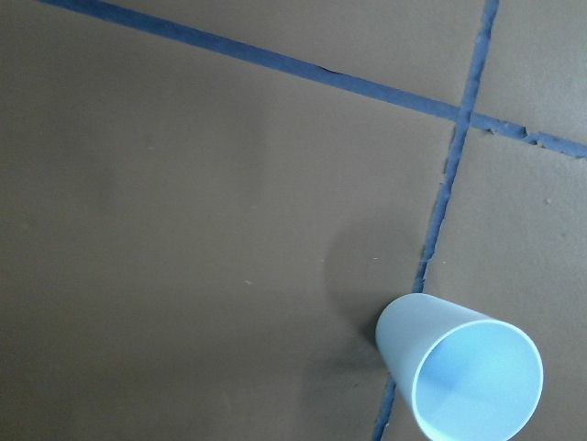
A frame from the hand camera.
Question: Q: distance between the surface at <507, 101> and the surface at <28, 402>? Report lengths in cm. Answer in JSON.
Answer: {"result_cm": 37.8}

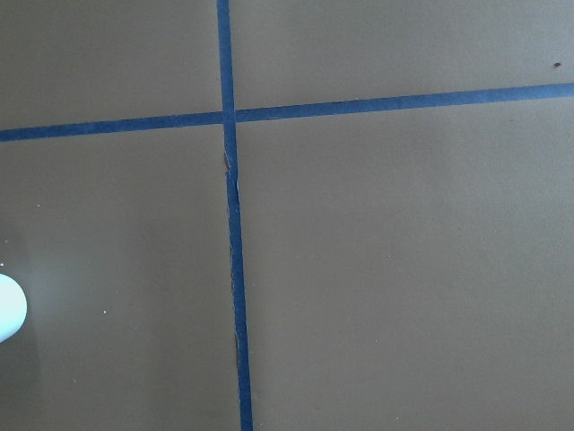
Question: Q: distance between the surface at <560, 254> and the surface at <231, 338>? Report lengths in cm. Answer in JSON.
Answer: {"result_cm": 27.2}

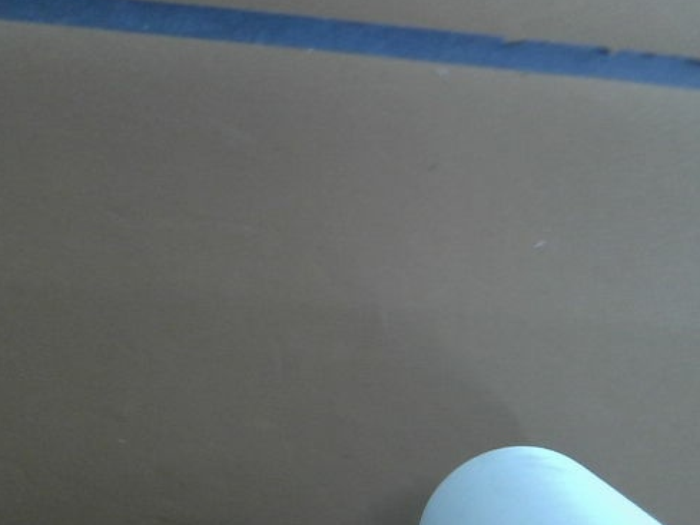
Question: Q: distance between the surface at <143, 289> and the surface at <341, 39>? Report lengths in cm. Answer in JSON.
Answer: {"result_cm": 9.9}

